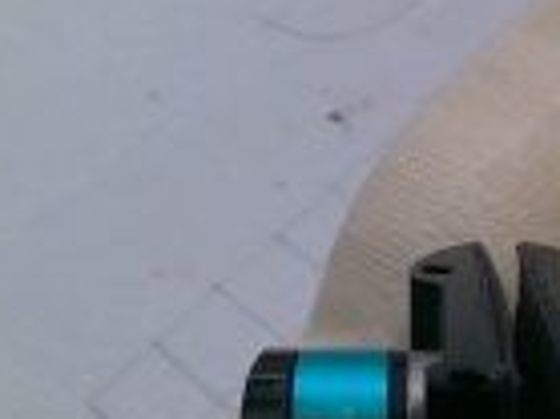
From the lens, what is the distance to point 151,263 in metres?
0.226

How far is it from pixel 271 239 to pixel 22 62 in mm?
116

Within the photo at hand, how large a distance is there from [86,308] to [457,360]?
0.499 ft

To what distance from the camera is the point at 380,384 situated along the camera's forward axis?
0.276 feet

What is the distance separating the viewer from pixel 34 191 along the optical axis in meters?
0.252

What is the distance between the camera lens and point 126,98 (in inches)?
10.60

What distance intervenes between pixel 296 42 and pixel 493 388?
204 mm

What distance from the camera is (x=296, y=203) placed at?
22.8 centimetres

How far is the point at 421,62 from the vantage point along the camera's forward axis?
0.252 metres

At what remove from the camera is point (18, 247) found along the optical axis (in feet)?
0.789

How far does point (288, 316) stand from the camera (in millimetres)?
206

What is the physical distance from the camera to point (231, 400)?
0.195 meters

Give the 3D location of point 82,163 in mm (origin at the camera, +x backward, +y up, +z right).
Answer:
(-255, 12, -53)

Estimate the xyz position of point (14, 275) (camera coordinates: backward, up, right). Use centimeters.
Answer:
(-23.4, -1.7, -6.6)

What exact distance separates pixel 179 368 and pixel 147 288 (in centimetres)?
2.6

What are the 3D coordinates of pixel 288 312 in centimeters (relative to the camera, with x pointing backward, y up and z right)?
(-20.7, -2.4, 0.2)
